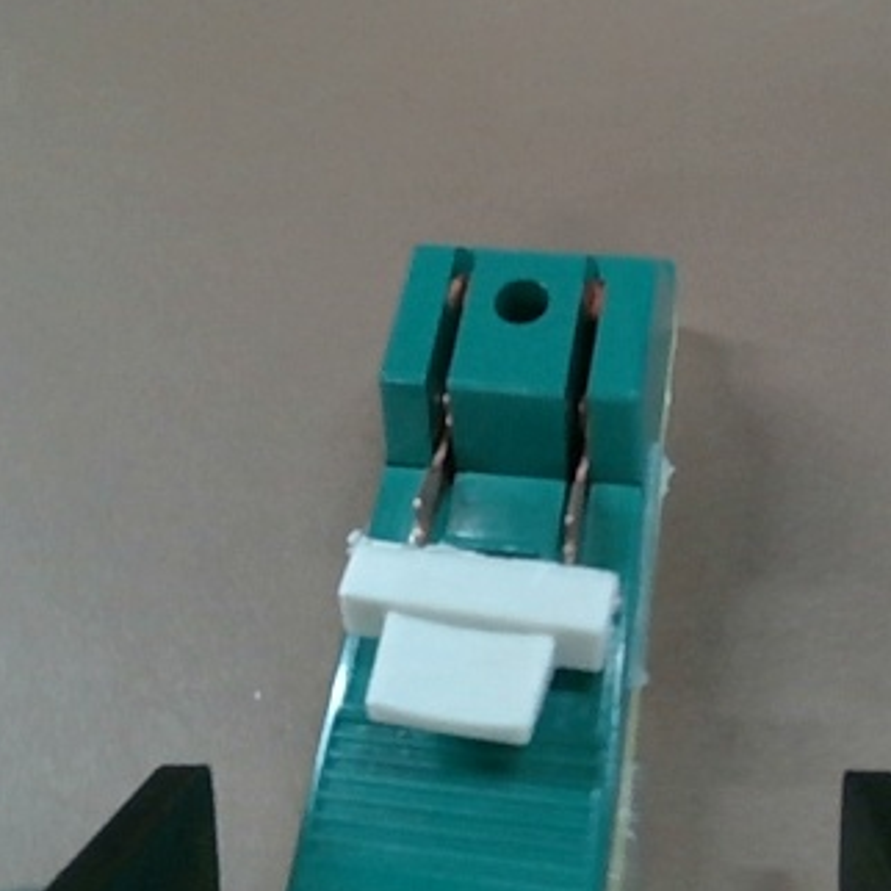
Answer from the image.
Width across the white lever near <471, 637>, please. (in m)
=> About 0.014 meters
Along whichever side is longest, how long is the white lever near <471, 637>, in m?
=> About 0.023 meters
